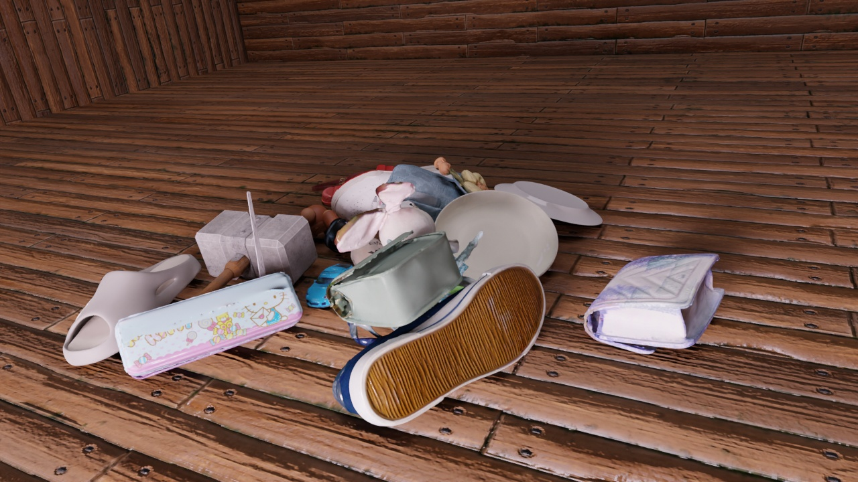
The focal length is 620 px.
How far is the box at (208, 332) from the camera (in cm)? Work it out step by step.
Edge pixels: (119, 354), (297, 295)
Actual span across the line of sight ≈ 23.1 cm
Apparent span = √((297 - 119)² + (354 - 295)²) = 188 px
Distance from the camera = focal length · actual span / apparent span = 620 · 23.1 / 188 = 76.2 cm
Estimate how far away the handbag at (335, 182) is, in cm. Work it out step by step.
Edge pixels: (314, 185), (365, 172)
Actual span across the line of sight ≈ 11.3 cm
Apparent span = √((365 - 314)² + (185 - 172)²) = 53 px
Distance from the camera = focal length · actual span / apparent span = 620 · 11.3 / 53 = 132.2 cm
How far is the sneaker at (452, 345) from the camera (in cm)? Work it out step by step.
Edge pixels: (346, 409), (542, 287)
Actual span across the line of sight ≈ 26.4 cm
Apparent span = √((542 - 346)² + (409 - 287)²) = 231 px
Distance from the camera = focal length · actual span / apparent span = 620 · 26.4 / 231 = 70.9 cm
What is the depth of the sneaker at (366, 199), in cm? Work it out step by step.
Edge pixels: (333, 194), (466, 193)
Actual span across the line of sight ≈ 23.9 cm
Apparent span = √((466 - 333)² + (194 - 193)²) = 133 px
Distance from the camera = focal length · actual span / apparent span = 620 · 23.9 / 133 = 111.4 cm
